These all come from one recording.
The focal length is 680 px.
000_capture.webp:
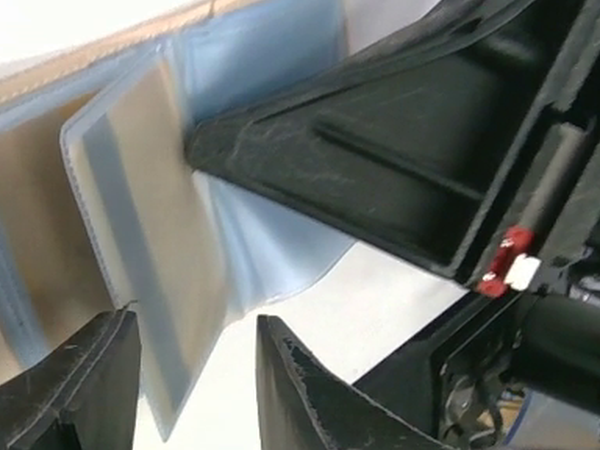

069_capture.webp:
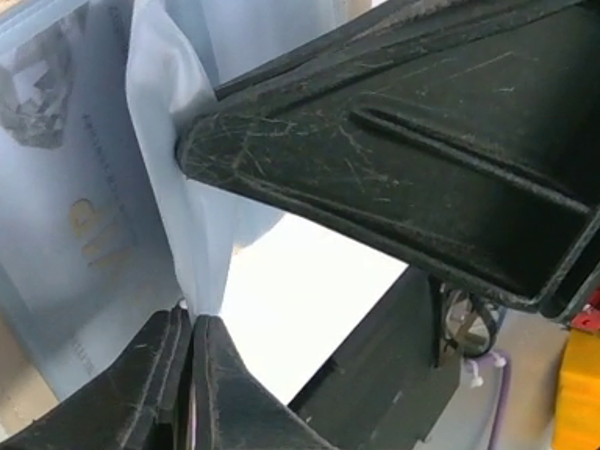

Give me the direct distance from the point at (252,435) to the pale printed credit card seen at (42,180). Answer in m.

0.085 m

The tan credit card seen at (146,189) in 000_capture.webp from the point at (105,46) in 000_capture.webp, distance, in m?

0.039 m

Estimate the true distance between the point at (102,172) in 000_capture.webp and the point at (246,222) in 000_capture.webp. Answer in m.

0.064 m

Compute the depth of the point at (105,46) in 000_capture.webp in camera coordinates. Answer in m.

0.172 m

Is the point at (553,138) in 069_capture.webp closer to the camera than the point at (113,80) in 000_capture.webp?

yes

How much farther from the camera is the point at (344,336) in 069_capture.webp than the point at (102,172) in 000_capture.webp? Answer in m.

0.135 m

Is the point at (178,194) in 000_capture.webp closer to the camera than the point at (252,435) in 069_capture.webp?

no

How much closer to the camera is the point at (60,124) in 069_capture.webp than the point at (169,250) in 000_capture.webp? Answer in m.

0.051 m

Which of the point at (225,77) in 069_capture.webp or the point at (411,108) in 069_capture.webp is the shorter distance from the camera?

the point at (411,108) in 069_capture.webp

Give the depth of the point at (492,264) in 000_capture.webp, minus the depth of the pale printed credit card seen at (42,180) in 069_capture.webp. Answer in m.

0.054 m

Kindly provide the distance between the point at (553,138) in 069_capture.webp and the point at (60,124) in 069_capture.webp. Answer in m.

0.098 m

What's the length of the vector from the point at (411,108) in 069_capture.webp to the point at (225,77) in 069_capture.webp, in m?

0.065 m

